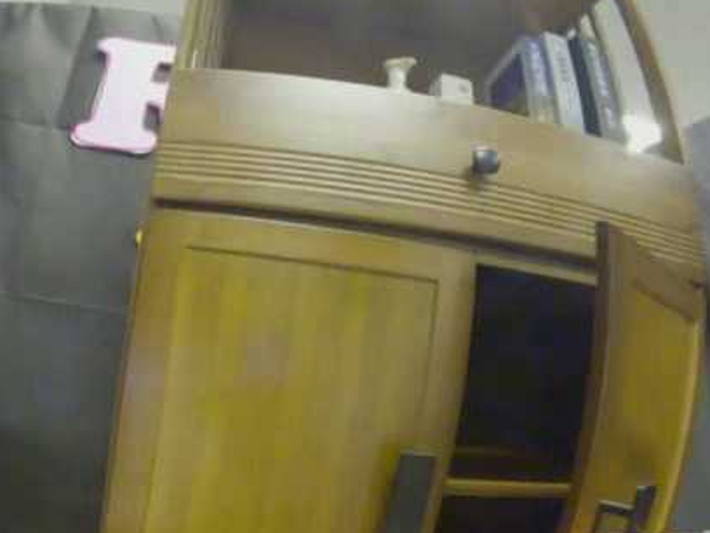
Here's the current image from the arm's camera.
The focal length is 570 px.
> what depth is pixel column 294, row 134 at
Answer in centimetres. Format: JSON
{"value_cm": 38.1}
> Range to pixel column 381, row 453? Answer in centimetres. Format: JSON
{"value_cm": 35.9}
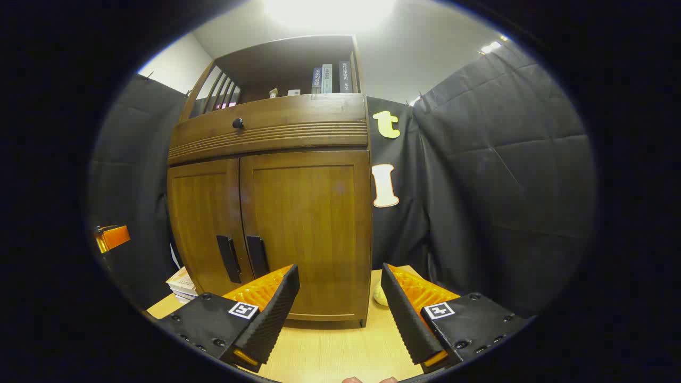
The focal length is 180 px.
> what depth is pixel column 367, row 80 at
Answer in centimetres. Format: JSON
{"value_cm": 118.2}
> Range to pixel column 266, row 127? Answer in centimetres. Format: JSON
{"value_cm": 31.9}
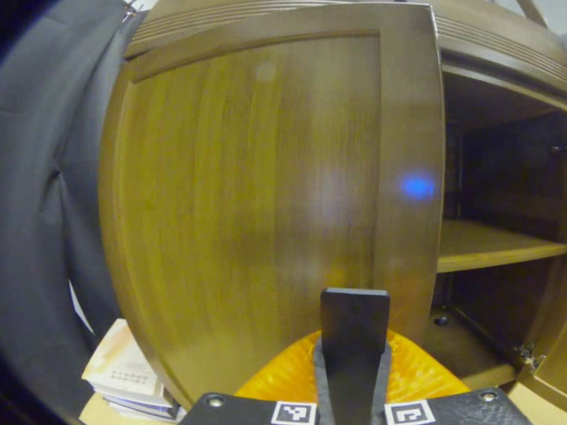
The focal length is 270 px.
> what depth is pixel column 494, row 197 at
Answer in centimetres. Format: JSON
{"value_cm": 40.6}
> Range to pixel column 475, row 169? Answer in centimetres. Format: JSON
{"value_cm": 47.5}
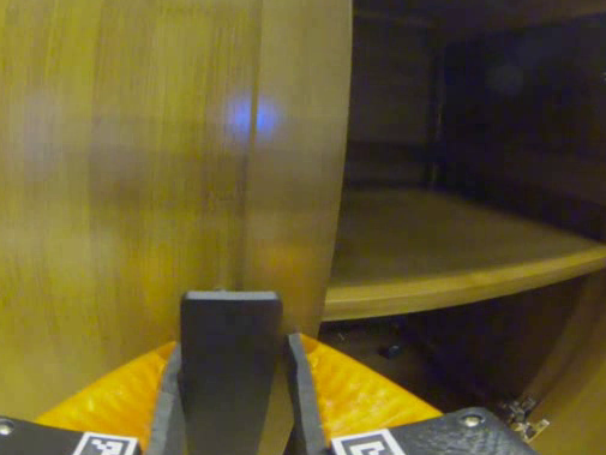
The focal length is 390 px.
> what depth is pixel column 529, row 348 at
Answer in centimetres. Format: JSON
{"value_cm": 36.5}
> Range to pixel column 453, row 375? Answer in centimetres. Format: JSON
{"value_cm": 50.1}
